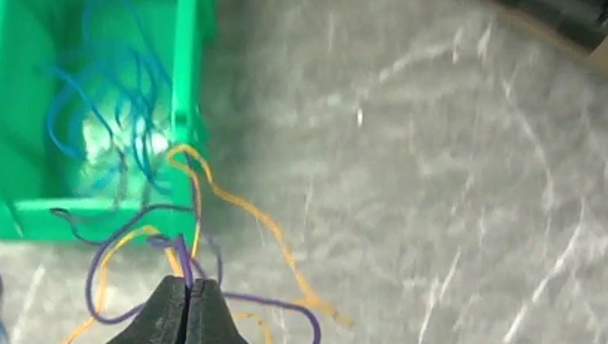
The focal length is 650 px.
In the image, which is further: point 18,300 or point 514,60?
point 514,60

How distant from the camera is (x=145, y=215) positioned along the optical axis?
1.169 ft

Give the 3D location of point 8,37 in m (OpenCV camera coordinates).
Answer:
(-0.168, -0.077, 0.352)

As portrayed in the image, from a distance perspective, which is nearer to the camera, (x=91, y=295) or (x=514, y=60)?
(x=91, y=295)

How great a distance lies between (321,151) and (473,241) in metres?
0.10

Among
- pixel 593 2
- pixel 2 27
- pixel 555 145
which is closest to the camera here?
pixel 593 2

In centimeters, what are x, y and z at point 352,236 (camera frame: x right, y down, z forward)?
(2.7, 3.9, 39.2)

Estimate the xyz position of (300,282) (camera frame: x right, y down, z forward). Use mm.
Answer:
(-3, 65, 383)

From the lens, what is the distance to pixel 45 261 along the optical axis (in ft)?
1.26

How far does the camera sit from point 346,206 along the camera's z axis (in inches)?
15.65

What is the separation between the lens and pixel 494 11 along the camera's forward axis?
435 mm

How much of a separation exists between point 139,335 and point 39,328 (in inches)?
12.29

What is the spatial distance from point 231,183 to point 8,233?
0.14 metres

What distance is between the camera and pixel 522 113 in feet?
1.36

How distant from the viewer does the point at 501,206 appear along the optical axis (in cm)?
39.8

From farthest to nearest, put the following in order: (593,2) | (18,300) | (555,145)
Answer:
(555,145) → (18,300) → (593,2)

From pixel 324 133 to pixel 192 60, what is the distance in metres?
0.11

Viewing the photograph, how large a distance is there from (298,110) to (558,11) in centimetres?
18.1

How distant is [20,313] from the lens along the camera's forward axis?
375 mm

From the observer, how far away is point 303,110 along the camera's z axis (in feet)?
1.36

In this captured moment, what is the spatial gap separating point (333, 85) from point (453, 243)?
0.12m

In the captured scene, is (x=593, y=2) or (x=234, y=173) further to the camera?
(x=234, y=173)

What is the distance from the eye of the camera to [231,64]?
1.394 ft
